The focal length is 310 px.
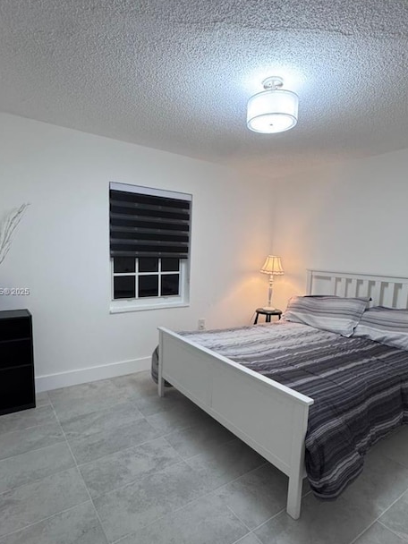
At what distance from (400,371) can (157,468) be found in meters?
1.76

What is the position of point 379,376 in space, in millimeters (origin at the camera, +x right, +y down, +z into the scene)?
(1151, 691, 1994)

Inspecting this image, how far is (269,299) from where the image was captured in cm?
455

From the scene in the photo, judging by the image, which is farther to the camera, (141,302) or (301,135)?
(141,302)

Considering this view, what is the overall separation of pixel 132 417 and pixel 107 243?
5.54ft

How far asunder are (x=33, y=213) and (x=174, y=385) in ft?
6.43

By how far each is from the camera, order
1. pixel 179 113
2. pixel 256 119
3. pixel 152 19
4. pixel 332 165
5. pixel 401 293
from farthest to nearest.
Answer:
pixel 332 165 > pixel 401 293 > pixel 179 113 > pixel 256 119 > pixel 152 19

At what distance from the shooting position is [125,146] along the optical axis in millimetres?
3198

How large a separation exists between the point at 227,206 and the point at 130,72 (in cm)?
220

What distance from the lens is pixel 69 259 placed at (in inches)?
116

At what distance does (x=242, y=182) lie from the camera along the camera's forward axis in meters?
4.11

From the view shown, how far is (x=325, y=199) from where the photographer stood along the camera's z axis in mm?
3837

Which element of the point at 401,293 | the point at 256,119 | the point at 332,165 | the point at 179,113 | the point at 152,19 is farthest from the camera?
the point at 332,165

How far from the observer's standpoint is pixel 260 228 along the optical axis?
436 cm

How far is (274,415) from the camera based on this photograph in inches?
66.6

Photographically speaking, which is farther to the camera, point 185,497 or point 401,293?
point 401,293

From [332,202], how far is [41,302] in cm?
337

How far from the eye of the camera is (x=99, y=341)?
3158mm

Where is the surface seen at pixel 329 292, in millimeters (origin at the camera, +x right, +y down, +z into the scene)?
(1529, 261, 3768)

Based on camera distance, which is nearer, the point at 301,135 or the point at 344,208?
the point at 301,135

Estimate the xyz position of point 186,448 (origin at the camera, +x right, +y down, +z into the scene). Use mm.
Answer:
(-123, 1244, 2071)

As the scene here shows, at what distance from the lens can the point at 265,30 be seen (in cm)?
157

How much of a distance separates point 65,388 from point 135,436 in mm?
1086
